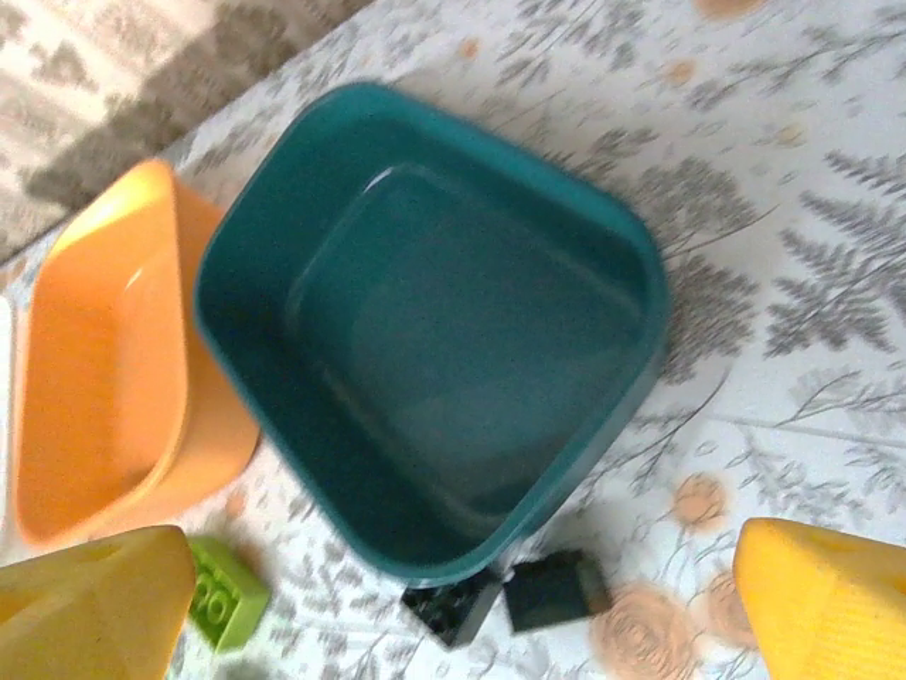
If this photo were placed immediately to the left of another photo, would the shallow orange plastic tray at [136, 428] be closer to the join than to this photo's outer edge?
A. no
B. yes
A.

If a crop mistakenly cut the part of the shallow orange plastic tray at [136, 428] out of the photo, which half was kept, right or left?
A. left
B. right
B.

